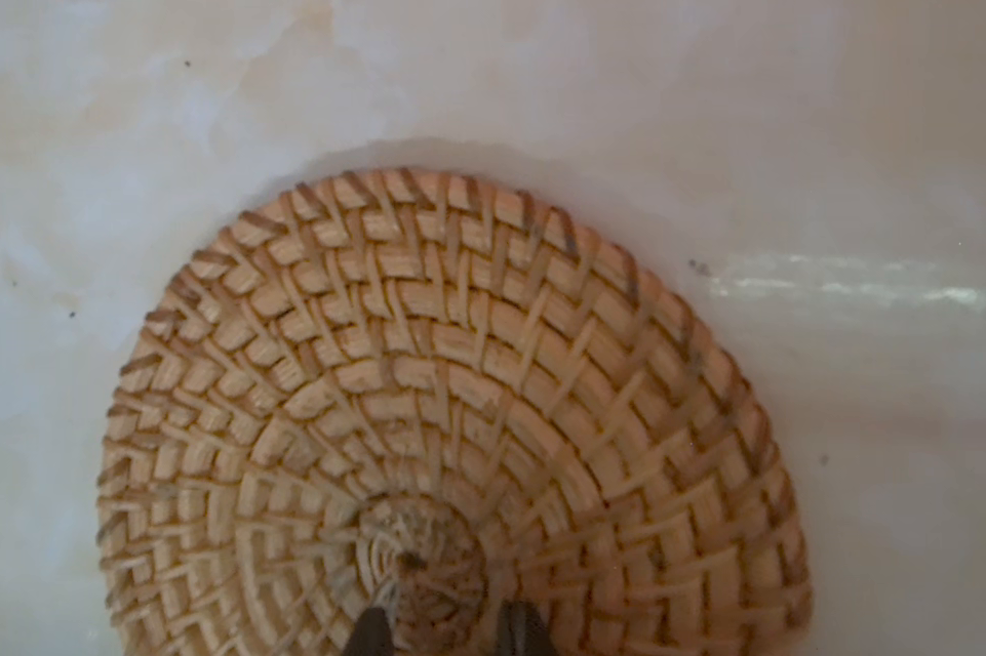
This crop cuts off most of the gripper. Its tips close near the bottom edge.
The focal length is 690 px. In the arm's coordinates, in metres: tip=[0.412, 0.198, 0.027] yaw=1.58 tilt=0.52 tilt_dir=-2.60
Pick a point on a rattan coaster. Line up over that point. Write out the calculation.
Rattan coaster: pixel (429, 417)
Spot straight below the gripper: (446, 618)
Error right in the picture: about -0.003 m
Error up in the picture: about 0.028 m
Picture right, in the arm's axes = (cos(yaw), sin(yaw)) = (cos(1.58), sin(1.58)) = (-0.009, 1.000)
Picture up, in the arm's axes = (-sin(yaw), cos(yaw)) = (-1.000, -0.009)
Move = error right * picture right + error up * picture up = -0.003 * (-0.009, 1.000) + 0.028 * (-1.000, -0.009) = (-0.028, -0.003) m
New position = tip + move = (0.412, 0.198) + (-0.028, -0.003) = (0.384, 0.195) m
Length of the move = sqrt((-0.028)^2 + (-0.003)^2) = 0.028 m
Lined up already (within 0.02 m)? 0.028 >= 0.02, so no
